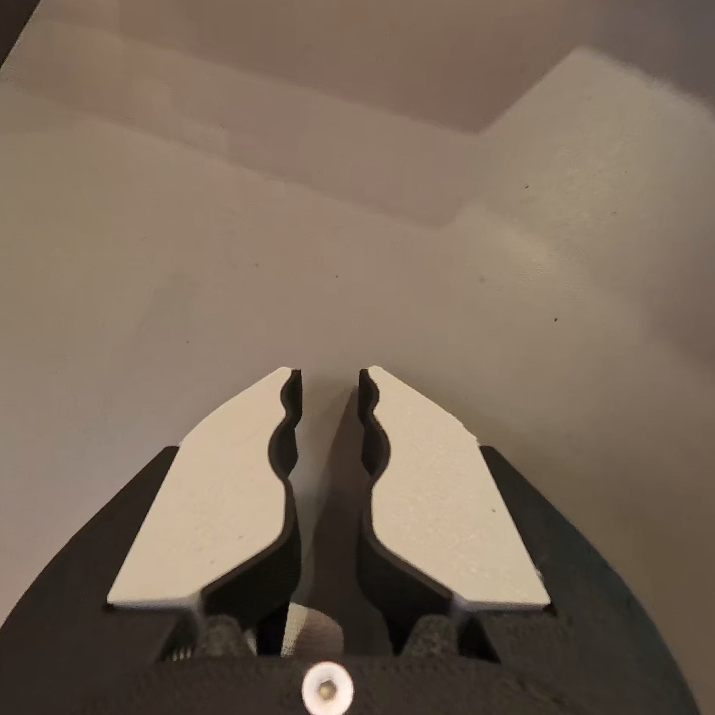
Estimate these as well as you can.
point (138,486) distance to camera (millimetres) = 77
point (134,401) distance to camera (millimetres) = 153
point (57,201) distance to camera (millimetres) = 186
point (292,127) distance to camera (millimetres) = 186
